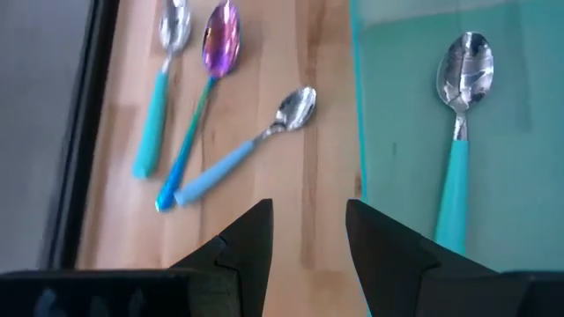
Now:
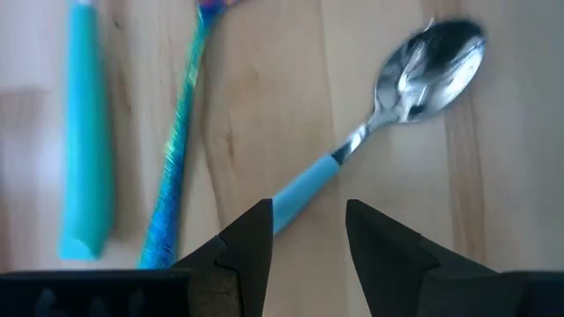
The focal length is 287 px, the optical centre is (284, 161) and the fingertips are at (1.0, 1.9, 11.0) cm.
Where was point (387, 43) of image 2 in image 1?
[284, 94]
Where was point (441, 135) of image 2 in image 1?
[302, 139]
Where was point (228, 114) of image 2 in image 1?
[214, 121]
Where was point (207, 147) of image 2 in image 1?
[203, 135]
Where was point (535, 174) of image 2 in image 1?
[340, 163]
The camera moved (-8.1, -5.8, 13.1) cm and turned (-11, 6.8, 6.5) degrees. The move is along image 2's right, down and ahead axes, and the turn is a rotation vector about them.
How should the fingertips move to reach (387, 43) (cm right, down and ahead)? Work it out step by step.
Same point in image 1: (284, 94)
Lens distortion: small
Corrected for the turn = (284, 94) rotated by (11, -6.8, -6.5) degrees = (237, 34)
Parallax in x = 237 - 387 = -150 px
Pixels from centre = 237 - 284 = -47 px
Depth = (focal length * move right - pixels from centre * move ahead) / parallax = (287 * (-8.1) - (-47) * 13.1) / (-150) = (-2324.7 - (-615.7)) / (-150) = -1709 / (-150) = 11.4 cm
Right of the camera = (x - centre x) * depth / focal length = (387 - 284) * 11.4 / 287 = 4.1 cm
Down from the camera = (y - centre y) * depth / focal length = (43 - 161) * 11.4 / 287 = -4.7 cm
Offset = (right, down, depth) - fingertips = (4.1, -4.7, 11.4) - (1.0, 1.9, 11.0) = (3.1, -6.6, 0.4) cm
Would closing now pinch that exact spot? no
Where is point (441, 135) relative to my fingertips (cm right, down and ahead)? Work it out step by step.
Same point in image 1: (302, 139)
Lens distortion: small
Corrected for the turn = (302, 139) rotated by (11, -6.8, -6.5) degrees = (262, 82)
Parallax in x = 262 - 441 = -179 px
Pixels from centre = 262 - 284 = -22 px
Depth = (focal length * move right - pixels from centre * move ahead) / parallax = (287 * (-8.1) - (-22) * 13.1) / (-179) = (-2324.7 - (-288.2)) / (-179) = -2036.5 / (-179) = 11.4 cm
Right of the camera = (x - centre x) * depth / focal length = (441 - 284) * 11.4 / 287 = 6.2 cm
Down from the camera = (y - centre y) * depth / focal length = (135 - 161) * 11.4 / 287 = -1.0 cm
Offset = (right, down, depth) - fingertips = (6.2, -1.0, 11.4) - (1.0, 1.9, 11.0) = (5.2, -2.9, 0.4) cm
Would closing now pinch that exact spot? no
